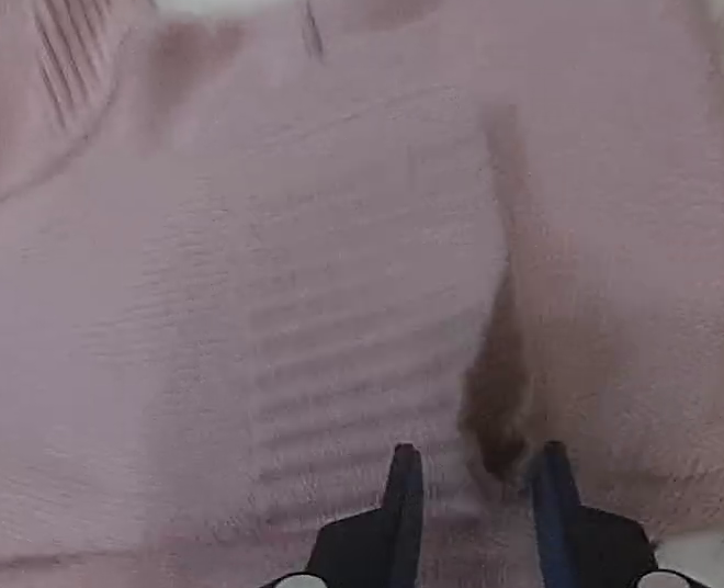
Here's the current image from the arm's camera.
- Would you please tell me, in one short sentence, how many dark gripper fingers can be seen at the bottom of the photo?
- There are two dark gripper fingers.
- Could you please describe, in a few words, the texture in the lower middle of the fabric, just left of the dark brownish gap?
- Parallel, roughly horizontal ridges
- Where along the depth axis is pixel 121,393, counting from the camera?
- 7.5 inches
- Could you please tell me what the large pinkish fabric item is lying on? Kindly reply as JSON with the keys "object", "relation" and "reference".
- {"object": "pinkish fabric item", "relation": "on", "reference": "white surface"}
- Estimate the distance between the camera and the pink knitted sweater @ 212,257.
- 7.1 inches
